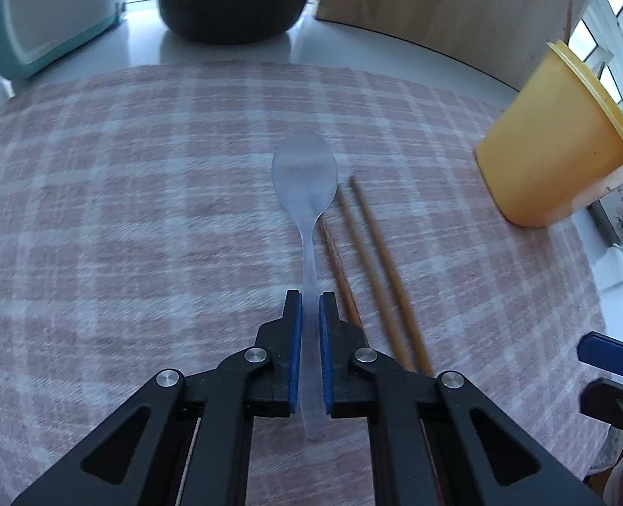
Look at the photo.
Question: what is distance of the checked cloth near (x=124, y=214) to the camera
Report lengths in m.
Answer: 0.120 m.

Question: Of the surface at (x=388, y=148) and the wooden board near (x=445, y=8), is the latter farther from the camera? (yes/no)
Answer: Yes.

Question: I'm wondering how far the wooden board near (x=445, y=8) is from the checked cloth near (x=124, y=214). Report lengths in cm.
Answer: 45.3 cm.

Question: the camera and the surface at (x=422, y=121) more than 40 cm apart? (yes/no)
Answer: No.

